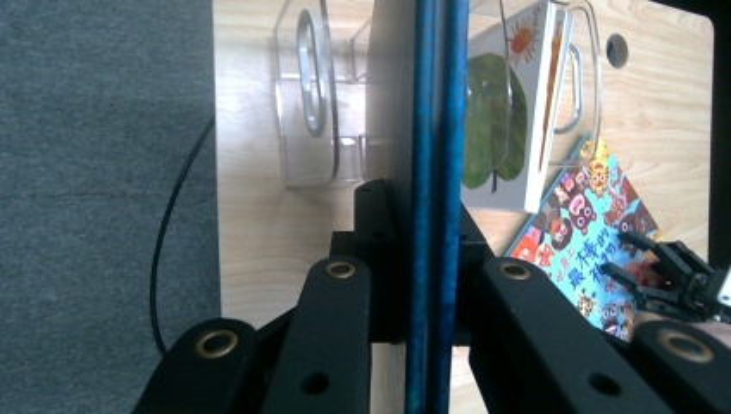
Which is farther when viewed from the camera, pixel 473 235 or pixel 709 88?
pixel 709 88

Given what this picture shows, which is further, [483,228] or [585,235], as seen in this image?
[585,235]

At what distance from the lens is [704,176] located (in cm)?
64.4

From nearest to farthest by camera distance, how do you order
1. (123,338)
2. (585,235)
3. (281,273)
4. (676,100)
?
(281,273) < (585,235) < (676,100) < (123,338)

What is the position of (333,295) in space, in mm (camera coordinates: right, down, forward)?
(-6, 16, 69)

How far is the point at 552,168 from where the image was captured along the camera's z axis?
0.501 m

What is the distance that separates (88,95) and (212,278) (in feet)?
1.629

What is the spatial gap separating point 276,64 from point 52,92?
0.743m

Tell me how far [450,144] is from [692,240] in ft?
2.601

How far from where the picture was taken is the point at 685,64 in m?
0.610

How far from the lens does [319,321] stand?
6.2 centimetres

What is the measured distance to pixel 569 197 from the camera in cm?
48.4

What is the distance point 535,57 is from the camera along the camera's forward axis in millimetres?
308

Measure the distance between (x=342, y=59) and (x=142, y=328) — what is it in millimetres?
834

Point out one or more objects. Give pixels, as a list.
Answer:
- clear plastic rack [311, 104]

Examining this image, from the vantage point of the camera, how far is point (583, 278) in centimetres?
50.1

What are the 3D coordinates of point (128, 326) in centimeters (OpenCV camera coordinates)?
(-55.3, 28.0, 86.7)

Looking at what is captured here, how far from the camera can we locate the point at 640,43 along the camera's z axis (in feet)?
1.851
